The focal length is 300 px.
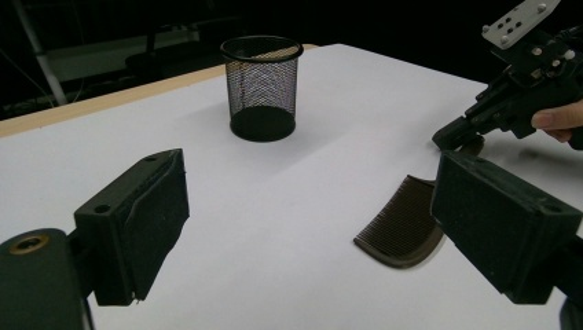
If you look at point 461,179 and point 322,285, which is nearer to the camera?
point 461,179

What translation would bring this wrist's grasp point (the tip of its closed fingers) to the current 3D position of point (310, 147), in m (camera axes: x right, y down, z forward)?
(0.012, -0.022, 0.239)

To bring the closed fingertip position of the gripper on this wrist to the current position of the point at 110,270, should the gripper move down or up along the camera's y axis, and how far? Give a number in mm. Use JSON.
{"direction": "down", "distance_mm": 21}

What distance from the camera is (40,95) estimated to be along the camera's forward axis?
1.567 m

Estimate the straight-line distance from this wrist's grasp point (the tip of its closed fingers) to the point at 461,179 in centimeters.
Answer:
4.7

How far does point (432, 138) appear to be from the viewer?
34.9cm

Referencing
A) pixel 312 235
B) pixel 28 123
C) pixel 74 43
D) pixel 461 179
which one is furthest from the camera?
pixel 74 43

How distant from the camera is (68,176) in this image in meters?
0.293

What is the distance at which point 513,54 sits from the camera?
0.882ft

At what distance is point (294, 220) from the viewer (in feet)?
0.852

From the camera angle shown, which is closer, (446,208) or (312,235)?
(446,208)

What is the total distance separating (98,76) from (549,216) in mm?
2207

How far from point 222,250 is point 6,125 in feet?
1.257

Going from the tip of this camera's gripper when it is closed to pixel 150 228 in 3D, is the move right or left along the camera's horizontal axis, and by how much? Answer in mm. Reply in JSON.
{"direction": "left", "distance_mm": 45}

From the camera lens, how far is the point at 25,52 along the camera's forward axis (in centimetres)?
142.9

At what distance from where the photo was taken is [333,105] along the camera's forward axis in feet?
1.450

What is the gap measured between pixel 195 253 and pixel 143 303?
47 millimetres

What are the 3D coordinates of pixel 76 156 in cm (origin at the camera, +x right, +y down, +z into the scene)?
(-23.2, -1.0, 32.0)

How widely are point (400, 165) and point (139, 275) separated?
305mm

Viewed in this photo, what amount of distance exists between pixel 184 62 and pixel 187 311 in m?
1.161

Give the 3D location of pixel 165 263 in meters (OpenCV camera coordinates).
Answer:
(-0.094, 0.073, 0.221)

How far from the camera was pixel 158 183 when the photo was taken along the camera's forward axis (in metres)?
0.078

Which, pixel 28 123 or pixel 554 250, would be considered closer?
pixel 554 250

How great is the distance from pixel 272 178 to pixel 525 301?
24.4 cm

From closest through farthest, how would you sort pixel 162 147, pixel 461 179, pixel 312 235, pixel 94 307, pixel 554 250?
pixel 554 250 < pixel 461 179 < pixel 94 307 < pixel 312 235 < pixel 162 147

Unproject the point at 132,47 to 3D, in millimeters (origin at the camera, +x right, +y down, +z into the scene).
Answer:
(-826, -613, 1542)

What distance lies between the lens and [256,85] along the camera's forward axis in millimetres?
313
